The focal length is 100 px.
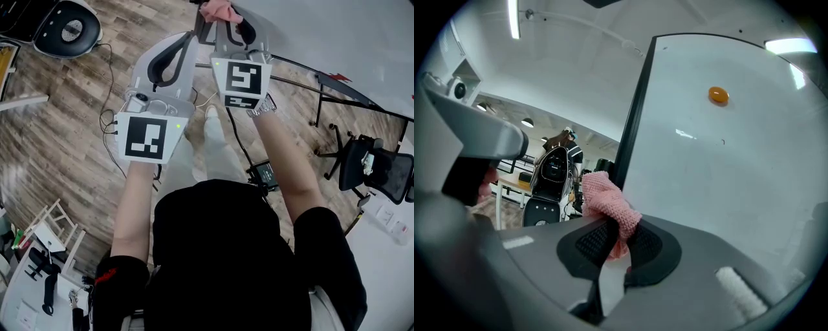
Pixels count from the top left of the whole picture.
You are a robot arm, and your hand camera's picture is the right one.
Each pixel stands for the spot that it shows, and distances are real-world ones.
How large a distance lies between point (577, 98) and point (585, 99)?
195mm

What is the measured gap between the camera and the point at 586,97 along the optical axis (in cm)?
231.7

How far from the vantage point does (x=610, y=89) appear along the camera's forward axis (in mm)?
2554

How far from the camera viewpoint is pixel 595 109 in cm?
245.1

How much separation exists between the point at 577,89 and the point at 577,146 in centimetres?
237.2

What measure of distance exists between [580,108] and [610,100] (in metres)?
0.958

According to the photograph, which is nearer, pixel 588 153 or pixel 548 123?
pixel 548 123

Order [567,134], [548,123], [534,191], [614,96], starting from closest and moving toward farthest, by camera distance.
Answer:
[534,191] < [567,134] < [614,96] < [548,123]

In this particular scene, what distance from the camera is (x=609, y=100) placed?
2.622m

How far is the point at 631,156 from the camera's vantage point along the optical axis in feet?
0.422

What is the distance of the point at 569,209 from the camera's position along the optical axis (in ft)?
3.273

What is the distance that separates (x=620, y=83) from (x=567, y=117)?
174.7 cm

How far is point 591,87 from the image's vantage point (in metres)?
2.334

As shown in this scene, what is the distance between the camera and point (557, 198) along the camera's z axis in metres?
0.707

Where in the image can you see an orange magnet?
(718, 95)

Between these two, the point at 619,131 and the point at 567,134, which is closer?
the point at 567,134

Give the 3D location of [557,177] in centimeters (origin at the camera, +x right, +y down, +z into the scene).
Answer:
(-54.7, 11.6, 74.4)

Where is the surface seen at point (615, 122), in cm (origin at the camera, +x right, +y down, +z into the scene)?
(-17.8, -121.2, 273.8)
